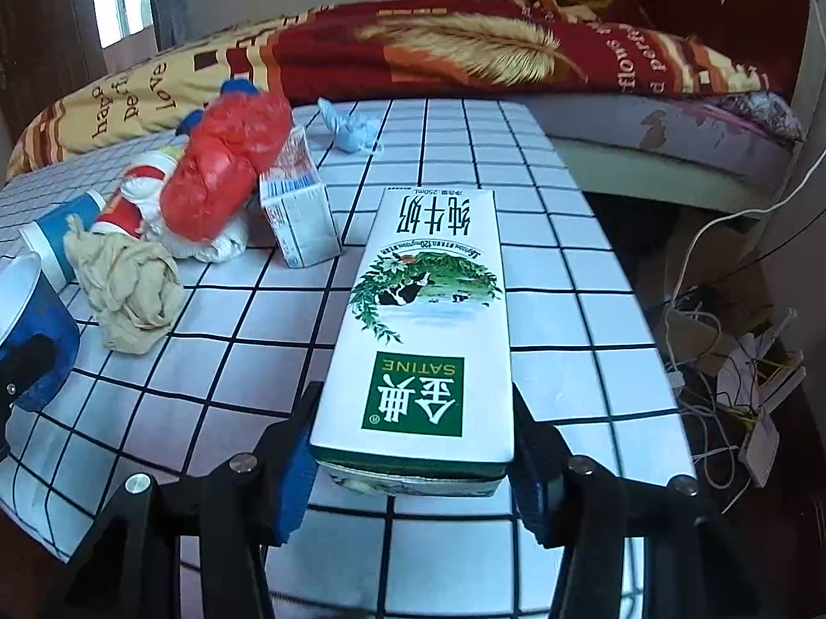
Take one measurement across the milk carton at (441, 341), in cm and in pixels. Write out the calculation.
Physical size ≈ 5.2 cm
Edge pixels: (337, 341), (508, 341)
Apparent size = 508 - 337 = 171 px
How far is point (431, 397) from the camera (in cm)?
9.8
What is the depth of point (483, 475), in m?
0.088
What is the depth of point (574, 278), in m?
0.201
